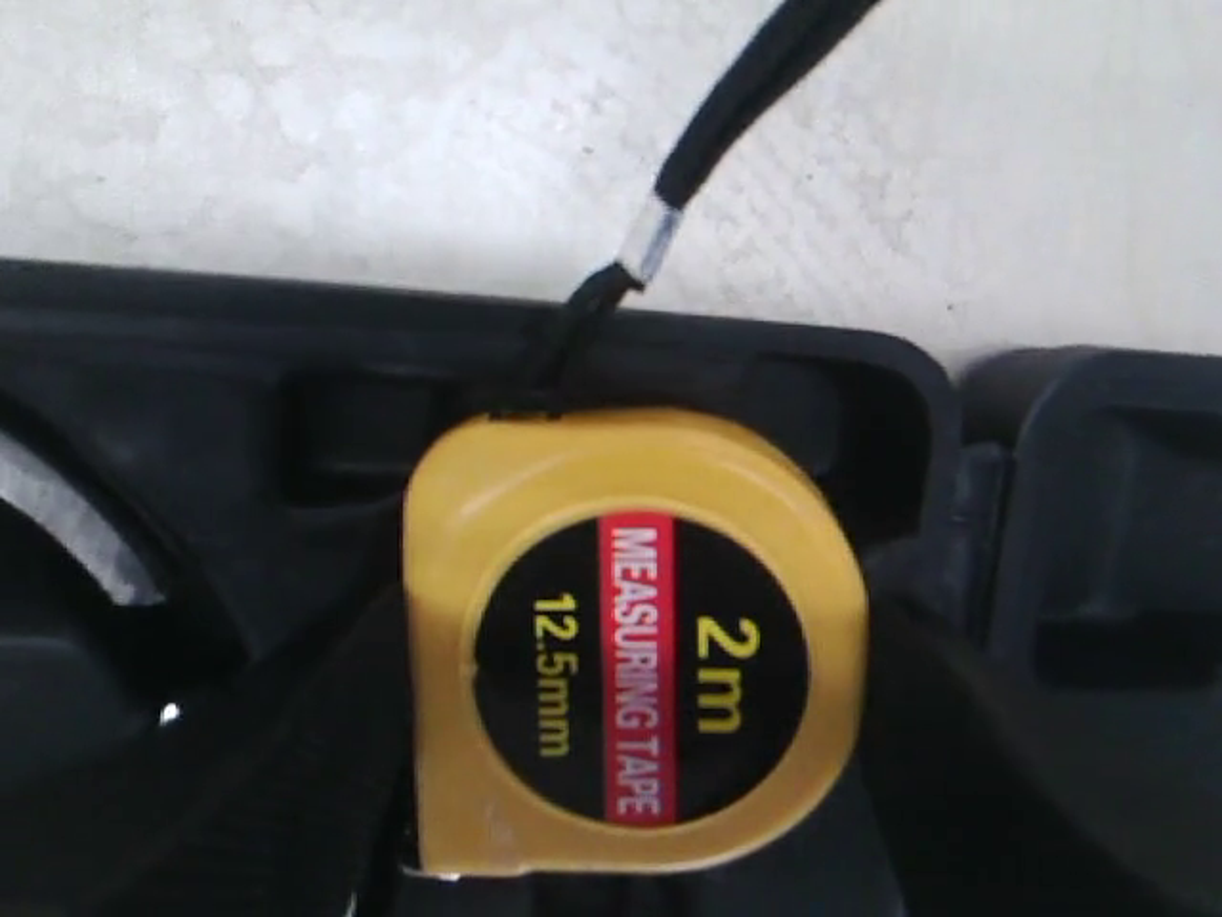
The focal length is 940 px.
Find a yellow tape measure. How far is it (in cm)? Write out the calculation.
Location: (640, 640)
Edge pixels: (626, 412), (650, 870)
Size in the image = sqrt((650 - 626)**2 + (870 - 412)**2) = 459 px
True size ~ 5.8 cm
Depth = focal length * true size / size in the image = 940 * 5.8 / 459 = 11.9 cm
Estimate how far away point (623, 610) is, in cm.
11.3
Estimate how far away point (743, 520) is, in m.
0.111
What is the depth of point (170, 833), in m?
0.062
